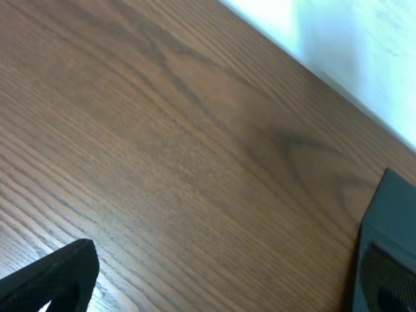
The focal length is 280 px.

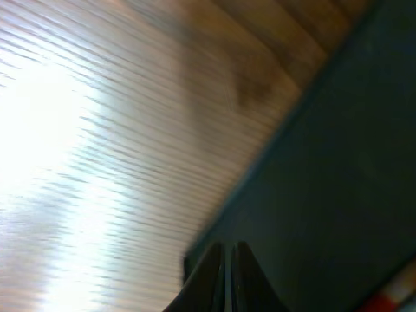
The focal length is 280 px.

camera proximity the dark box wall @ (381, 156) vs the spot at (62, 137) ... dark box wall @ (381, 156)
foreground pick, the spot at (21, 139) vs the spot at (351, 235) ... spot at (351, 235)
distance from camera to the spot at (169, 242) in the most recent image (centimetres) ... 15.9
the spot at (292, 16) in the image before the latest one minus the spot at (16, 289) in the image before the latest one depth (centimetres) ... 26.7
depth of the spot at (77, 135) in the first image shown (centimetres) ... 31.5
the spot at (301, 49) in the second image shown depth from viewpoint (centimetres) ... 11.6
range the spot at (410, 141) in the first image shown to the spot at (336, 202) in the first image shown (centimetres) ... 14.8
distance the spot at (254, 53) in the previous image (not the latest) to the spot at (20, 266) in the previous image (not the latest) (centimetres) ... 34.9
